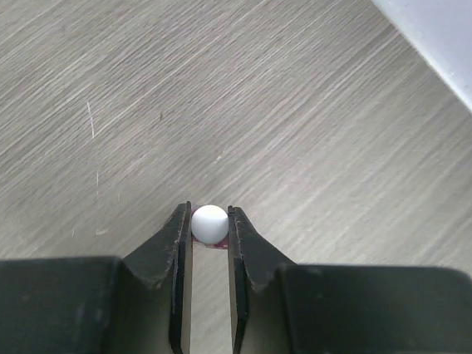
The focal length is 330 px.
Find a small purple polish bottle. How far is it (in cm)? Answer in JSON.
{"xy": [210, 223], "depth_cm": 12.6}
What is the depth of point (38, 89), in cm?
23.4
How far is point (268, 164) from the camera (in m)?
0.241
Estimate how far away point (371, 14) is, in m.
0.263
